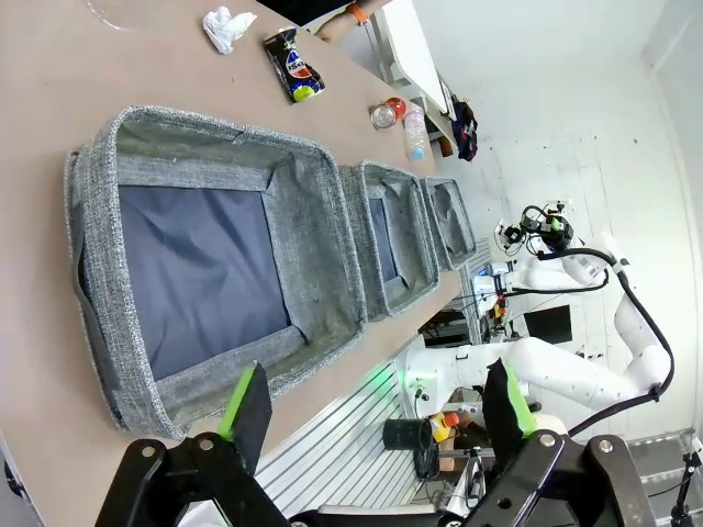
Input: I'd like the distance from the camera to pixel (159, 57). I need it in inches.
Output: Pixel (159, 57) sits about 13.4 inches away.
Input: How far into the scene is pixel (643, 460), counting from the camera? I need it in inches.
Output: Depth: 109.7 inches.
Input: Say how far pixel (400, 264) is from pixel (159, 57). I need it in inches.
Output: Approximately 22.1 inches.
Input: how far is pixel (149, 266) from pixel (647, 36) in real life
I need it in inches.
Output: Roughly 156.6 inches.
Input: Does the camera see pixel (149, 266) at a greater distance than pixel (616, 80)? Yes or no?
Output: no
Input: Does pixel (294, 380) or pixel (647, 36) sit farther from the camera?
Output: Pixel (647, 36) is the farther one.
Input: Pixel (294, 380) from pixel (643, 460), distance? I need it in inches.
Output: Approximately 162.5 inches.
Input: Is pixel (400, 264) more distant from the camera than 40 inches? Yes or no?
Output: no
